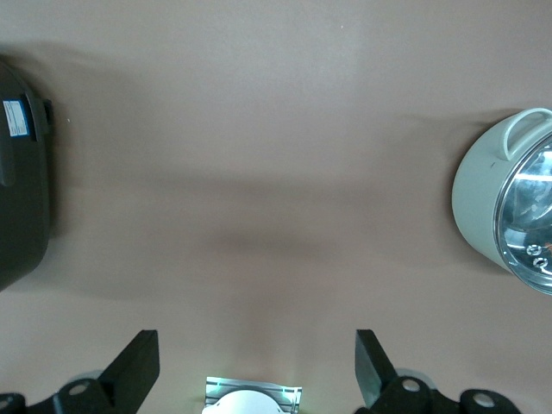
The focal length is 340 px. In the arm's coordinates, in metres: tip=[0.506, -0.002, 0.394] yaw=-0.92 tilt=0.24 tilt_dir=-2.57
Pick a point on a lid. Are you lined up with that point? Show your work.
Lid: pixel (516, 220)
Going straight down, the gripper lands at: (276, 169)
Error right in the image ≈ 0.326 m
Error up in the image ≈ -0.050 m
Image right, in the arm's axes = (cos(yaw), sin(yaw)) = (cos(-0.92), sin(-0.92)) = (0.606, -0.796)
Image up, in the arm's axes = (-sin(yaw), cos(yaw)) = (0.796, 0.606)
Move = error right × image right + error up × image up = 0.326 × (0.606, -0.796) + (-0.050) × (0.796, 0.606) = (0.158, -0.290) m
New position = tip + move = (0.506, -0.002) + (0.158, -0.290) = (0.664, -0.292) m
Length of the move = √(0.158² + (-0.290)²) = 0.330 m
Lined up (within 0.02 m)? 0.330 ≥ 0.02, so no
